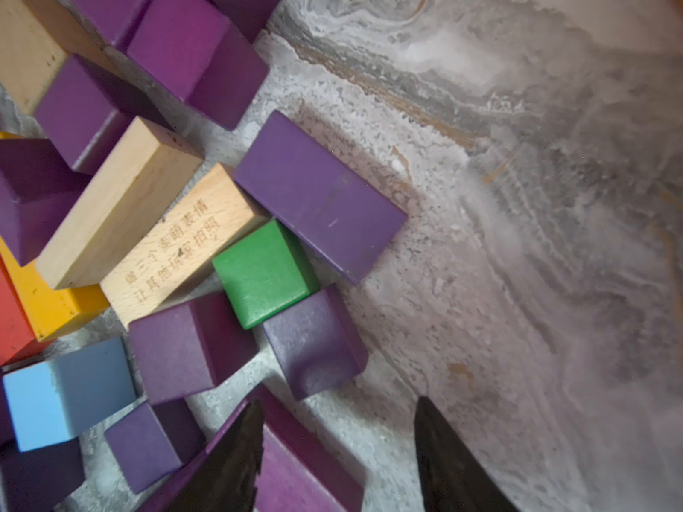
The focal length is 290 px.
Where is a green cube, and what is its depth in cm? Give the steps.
Position in the image: (264, 272)
Edge pixels: (244, 237), (285, 309)
Size in the image = sqrt((285 - 244)^2 + (309 - 237)^2) = 83 px
True size ≈ 2.9 cm
Depth = focal length * true size / size in the image = 290 * 2.9 / 83 = 10.1 cm
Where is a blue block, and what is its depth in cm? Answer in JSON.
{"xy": [66, 389], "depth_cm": 11.4}
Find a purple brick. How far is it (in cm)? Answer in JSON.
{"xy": [301, 469], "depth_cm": 10.7}
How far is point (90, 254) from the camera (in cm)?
11.7
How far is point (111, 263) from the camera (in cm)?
12.9
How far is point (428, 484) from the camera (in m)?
0.09
